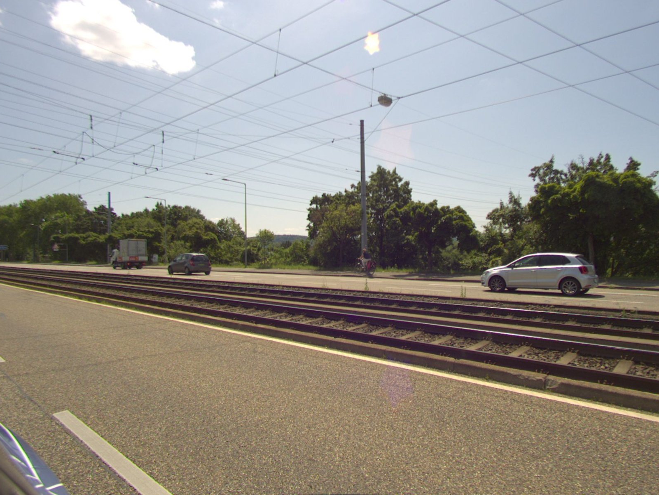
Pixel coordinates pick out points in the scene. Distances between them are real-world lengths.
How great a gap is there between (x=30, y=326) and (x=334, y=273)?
2305cm

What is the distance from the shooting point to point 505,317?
9348 millimetres

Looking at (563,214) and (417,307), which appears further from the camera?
(563,214)

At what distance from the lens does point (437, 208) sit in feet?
83.8

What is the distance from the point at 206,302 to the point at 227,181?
29.5 meters

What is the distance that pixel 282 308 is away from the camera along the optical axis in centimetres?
1072

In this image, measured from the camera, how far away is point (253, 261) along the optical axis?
48070 millimetres

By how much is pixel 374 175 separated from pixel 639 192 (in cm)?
2112

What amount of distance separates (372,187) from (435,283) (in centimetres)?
1653

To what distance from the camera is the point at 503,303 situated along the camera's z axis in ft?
34.6

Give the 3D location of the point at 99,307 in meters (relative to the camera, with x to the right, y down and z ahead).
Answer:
(-6.23, 1.59, 11.43)

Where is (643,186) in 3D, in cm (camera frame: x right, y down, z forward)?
(1451, -274, 1839)

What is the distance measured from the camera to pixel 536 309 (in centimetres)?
987

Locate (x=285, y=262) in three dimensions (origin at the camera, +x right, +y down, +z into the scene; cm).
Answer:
(-416, 137, 3929)

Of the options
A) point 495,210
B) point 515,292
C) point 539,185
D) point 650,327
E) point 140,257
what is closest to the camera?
point 650,327

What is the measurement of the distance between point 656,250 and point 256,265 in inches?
1365

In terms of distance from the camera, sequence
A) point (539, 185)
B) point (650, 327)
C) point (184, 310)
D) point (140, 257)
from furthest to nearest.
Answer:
point (140, 257), point (539, 185), point (184, 310), point (650, 327)

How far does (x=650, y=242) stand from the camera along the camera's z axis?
85.7 ft

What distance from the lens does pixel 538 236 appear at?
23540mm

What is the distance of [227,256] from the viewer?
54.4 meters

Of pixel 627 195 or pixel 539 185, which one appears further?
pixel 539 185

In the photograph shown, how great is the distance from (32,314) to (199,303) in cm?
416
